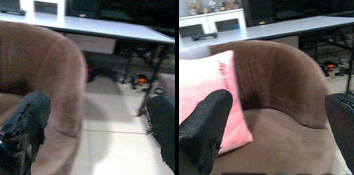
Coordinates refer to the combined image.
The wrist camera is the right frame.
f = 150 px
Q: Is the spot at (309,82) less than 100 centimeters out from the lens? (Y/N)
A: Y.
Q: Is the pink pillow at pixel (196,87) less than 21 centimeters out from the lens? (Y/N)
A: N.
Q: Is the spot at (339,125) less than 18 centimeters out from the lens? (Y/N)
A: Y.
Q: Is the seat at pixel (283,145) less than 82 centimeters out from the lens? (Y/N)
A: Y.
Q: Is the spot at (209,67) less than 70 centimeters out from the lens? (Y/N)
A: Y.
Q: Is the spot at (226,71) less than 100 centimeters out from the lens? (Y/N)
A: Y.
